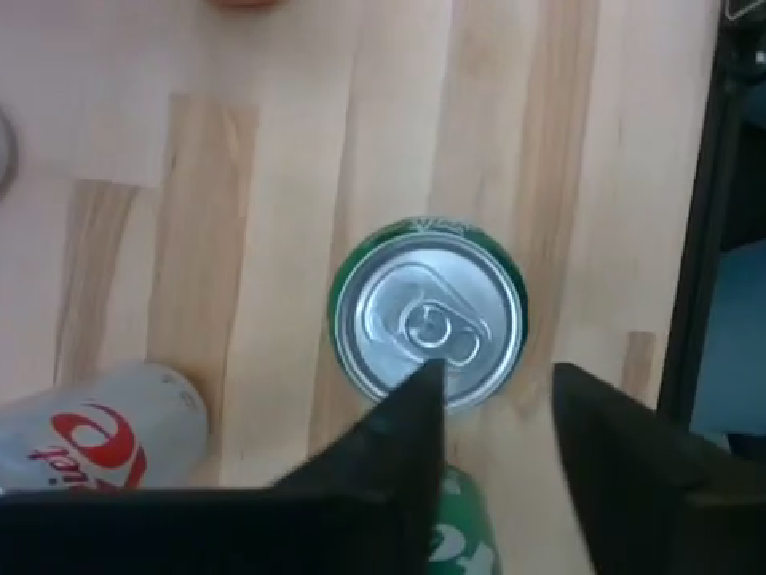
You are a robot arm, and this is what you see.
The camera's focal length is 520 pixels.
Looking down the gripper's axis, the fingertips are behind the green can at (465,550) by 53 millimetres.
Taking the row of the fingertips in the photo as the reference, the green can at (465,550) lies below it.
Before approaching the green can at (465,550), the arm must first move 6 millimetres to the left and 102 millimetres down.
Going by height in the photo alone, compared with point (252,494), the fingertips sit higher.
